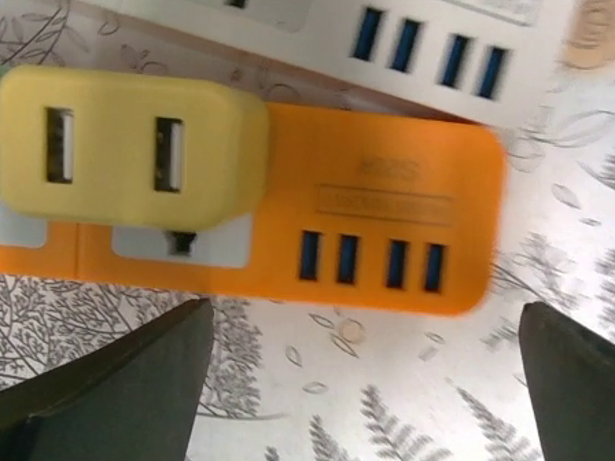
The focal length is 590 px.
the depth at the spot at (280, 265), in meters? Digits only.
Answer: 0.148
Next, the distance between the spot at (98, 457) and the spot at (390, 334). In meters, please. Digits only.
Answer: 0.104
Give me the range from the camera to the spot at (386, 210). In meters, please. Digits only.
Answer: 0.144
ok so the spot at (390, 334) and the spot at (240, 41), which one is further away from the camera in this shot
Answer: spot at (390, 334)
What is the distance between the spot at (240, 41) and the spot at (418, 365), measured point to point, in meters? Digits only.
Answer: 0.107
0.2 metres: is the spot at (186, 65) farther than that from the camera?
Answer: no
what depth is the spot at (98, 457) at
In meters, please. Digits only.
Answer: 0.093
